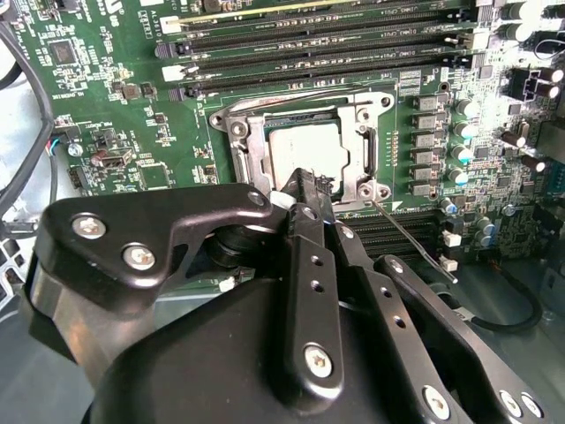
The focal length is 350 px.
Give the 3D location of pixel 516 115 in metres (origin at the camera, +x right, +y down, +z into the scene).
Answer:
(0.133, -0.054, 0.196)

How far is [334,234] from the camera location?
4.97 inches

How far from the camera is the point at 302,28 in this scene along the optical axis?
0.17 metres

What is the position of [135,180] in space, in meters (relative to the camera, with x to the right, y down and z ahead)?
(-0.090, -0.018, 0.215)

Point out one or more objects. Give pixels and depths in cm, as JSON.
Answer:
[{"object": "cpu cover", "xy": [365, 146], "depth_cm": 20.0}]

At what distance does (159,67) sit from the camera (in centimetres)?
18.4

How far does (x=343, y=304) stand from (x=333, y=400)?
3.0 cm

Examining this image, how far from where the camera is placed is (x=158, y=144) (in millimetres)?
204

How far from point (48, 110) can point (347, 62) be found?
16.0cm

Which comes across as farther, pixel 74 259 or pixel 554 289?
pixel 554 289

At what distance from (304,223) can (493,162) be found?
153 mm

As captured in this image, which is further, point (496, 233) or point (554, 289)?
point (496, 233)

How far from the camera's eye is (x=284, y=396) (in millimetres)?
62

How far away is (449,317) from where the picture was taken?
9.9 cm

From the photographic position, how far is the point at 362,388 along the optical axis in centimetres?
6.9

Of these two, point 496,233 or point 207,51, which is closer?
point 207,51

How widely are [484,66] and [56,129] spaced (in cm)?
24.0

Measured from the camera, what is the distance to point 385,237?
0.766 ft
